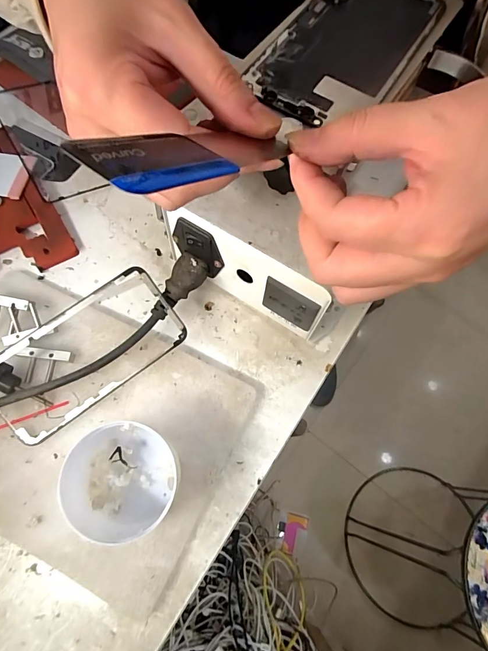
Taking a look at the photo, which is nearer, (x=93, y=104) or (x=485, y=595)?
(x=93, y=104)

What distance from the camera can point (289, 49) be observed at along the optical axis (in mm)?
204

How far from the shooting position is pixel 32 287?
29.9 cm

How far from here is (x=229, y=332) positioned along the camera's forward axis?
30.2 centimetres

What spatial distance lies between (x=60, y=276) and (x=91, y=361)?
0.292 ft

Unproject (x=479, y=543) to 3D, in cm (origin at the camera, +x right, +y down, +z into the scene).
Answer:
(35.2, 32.7, 54.1)

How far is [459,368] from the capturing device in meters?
1.027

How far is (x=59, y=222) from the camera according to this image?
328mm

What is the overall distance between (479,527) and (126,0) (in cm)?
72.1

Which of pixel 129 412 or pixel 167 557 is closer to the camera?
pixel 167 557

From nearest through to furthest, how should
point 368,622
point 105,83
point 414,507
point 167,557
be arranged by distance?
1. point 105,83
2. point 167,557
3. point 368,622
4. point 414,507

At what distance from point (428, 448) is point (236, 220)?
0.965 meters

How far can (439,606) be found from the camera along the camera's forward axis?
835 mm

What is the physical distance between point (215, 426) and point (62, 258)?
0.201 meters

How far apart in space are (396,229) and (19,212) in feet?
1.065

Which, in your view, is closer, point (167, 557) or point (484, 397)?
point (167, 557)

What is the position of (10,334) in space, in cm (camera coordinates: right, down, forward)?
(-18.3, 0.7, 27.7)

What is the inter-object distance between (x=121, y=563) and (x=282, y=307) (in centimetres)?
20.3

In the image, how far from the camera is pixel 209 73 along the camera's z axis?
0.523 feet

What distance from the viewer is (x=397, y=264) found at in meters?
0.164

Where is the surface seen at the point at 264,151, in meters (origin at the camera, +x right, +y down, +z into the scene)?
(0.009, -0.082, 0.172)

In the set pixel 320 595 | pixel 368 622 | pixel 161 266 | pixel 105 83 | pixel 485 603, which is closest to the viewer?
pixel 105 83

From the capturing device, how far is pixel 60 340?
0.922 feet
